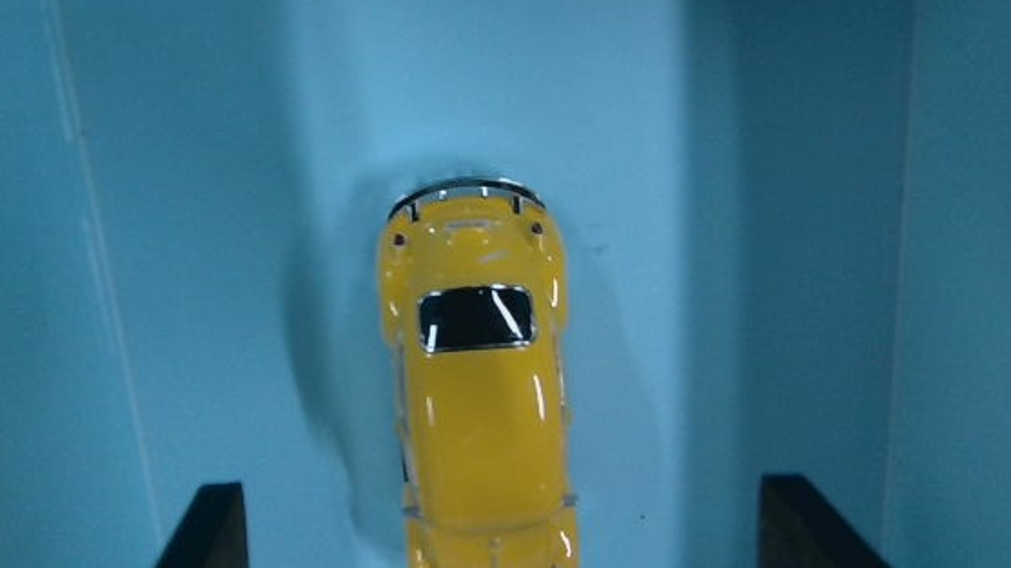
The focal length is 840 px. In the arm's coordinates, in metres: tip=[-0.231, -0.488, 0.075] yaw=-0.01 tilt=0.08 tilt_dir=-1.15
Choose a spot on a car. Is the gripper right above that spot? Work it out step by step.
Car: pixel (472, 265)
Spot straight below the gripper: (482, 425)
Error right in the picture ≈ 0.000 m
Error up in the picture ≈ 0.035 m
Picture right, in the arm's axes = (cos(yaw), sin(yaw)) = (cos(-0.01), sin(-0.01)) = (1.000, -0.010)
Picture up, in the arm's axes = (-sin(yaw), cos(yaw)) = (0.010, 1.000)
Move = error right × picture right + error up × picture up = 0.000 × (1.000, -0.010) + 0.035 × (0.010, 1.000) = (0.000, 0.035) m
Goal = tip + move = (-0.231, -0.488) + (0.000, 0.035) = (-0.231, -0.453) m
Distance to move = √(0.000² + 0.035²) = 0.035 m
Lined up (within 0.02 m)? 0.035 ≥ 0.02, so no
